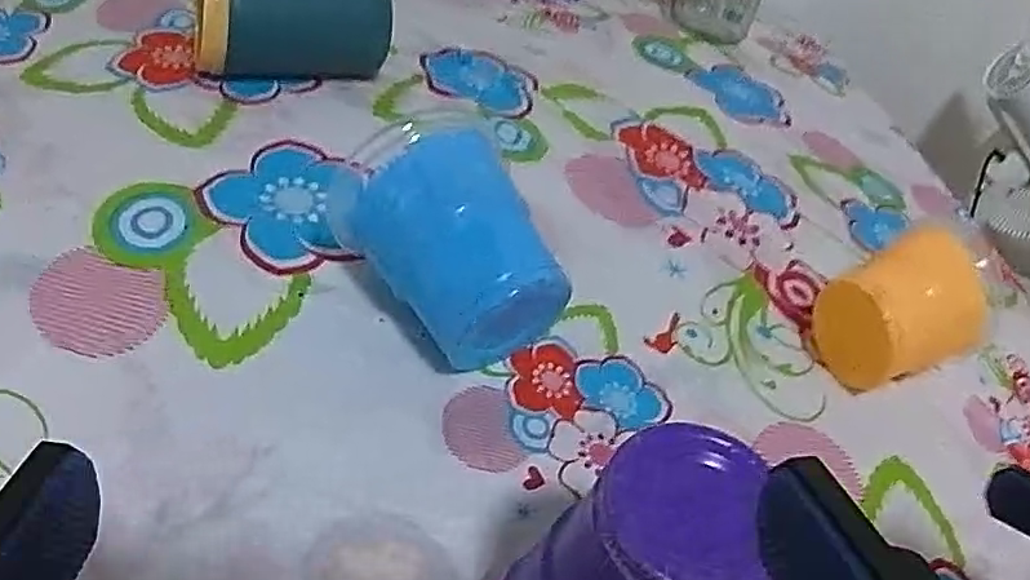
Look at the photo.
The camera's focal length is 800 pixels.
- If the photo is rotated 90 degrees clockwise, which ends up farther right: the dark teal cup at [300, 20] or the orange cup at [906, 304]?
- The dark teal cup.
- Sorting items by how far they are from the camera, farthest first, does the blue cup at [454, 246] come after the purple cup at [629, 575]?
- No.
- Which side of the orange cup at [906, 304], left or right from the camera's view, can a gripper come in from sideways with no risk of bumping the blue cup at [454, 246]?
- Right.
- Suppose the blue cup at [454, 246] and the dark teal cup at [300, 20] were aligned directly in front of the lens, one behind the other. Which would be hidden, the dark teal cup at [300, 20] or the blue cup at [454, 246]?
- The dark teal cup.
- If a grasp were aimed at the exact centre of this view, on which side of the orange cup at [906, 304] would the gripper close, left or right?
- Left.
- Suppose a depth-based mist overlay is applied to the picture. Which of the purple cup at [629, 575] or the dark teal cup at [300, 20] would be hidden less by the mist?
- The purple cup.
